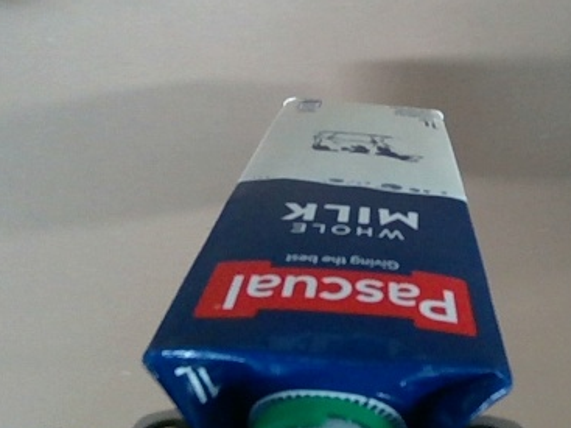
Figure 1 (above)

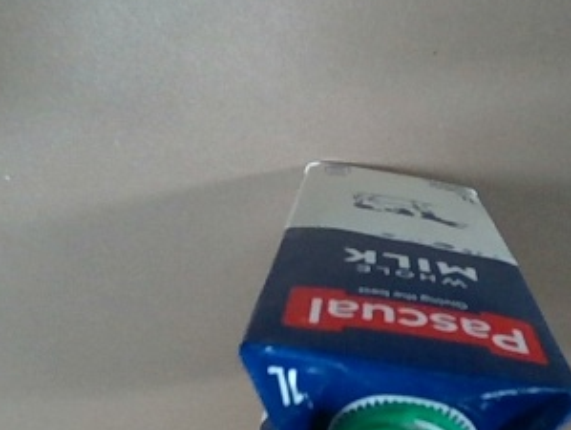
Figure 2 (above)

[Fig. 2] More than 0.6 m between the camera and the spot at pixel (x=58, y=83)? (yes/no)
no
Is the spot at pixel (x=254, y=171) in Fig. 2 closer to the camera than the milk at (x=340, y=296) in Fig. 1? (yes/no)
no
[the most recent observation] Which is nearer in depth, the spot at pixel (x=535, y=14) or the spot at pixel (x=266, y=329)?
the spot at pixel (x=266, y=329)
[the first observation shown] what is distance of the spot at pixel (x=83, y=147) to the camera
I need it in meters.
0.43 m
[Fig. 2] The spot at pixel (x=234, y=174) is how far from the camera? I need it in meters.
0.33 m
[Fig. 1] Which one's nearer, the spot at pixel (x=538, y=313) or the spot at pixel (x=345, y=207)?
the spot at pixel (x=345, y=207)
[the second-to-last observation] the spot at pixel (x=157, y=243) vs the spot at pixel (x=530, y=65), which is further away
the spot at pixel (x=157, y=243)
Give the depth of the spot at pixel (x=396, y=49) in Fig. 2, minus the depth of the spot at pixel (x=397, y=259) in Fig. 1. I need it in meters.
0.17 m
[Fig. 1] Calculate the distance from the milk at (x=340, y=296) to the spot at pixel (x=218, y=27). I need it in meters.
0.29 m
